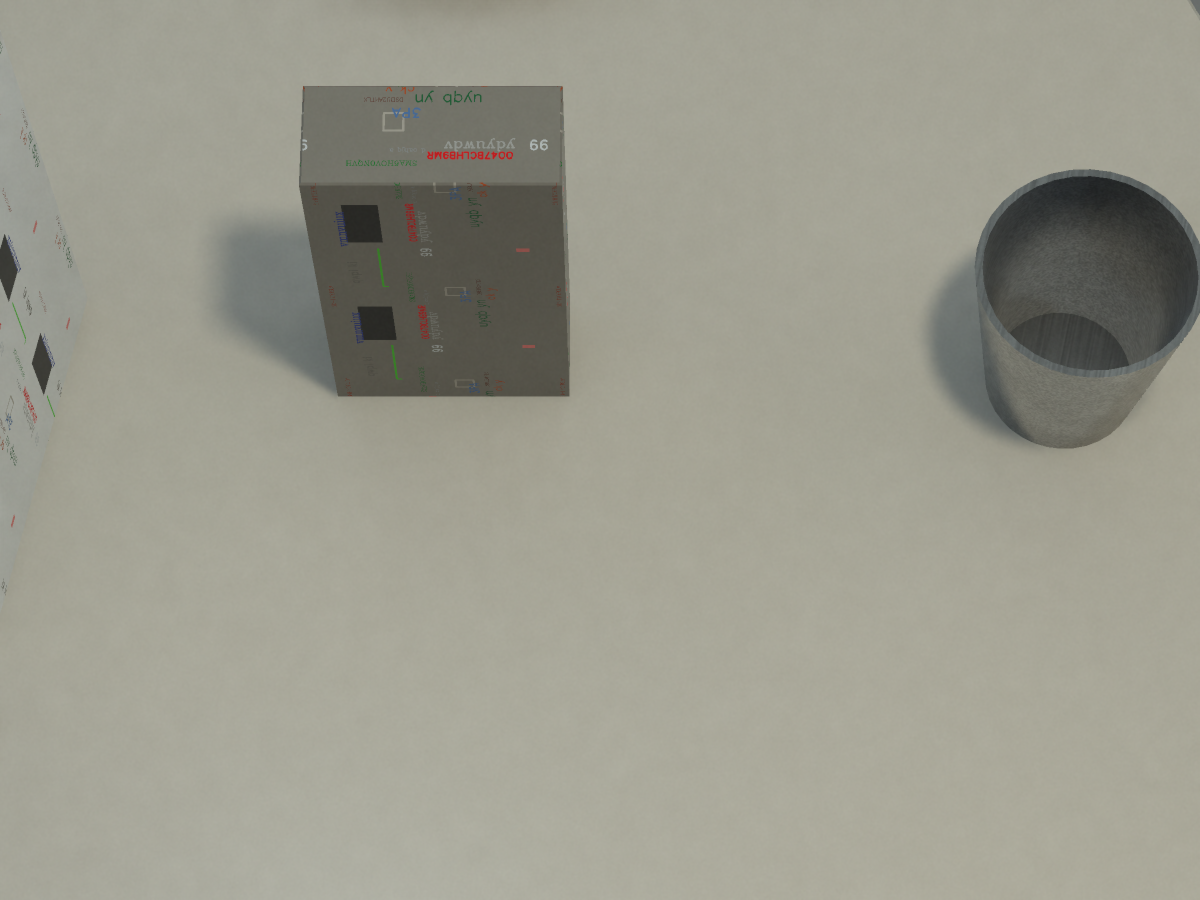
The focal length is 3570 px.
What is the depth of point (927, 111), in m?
1.493
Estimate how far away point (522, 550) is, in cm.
141.8
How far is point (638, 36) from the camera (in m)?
1.508
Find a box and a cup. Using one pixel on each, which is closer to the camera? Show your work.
Box: at (439, 237), depth ≈ 130.9 cm
Cup: at (1081, 302), depth ≈ 144.3 cm
Depths: 130.9 < 144.3
Closer to the camera: box
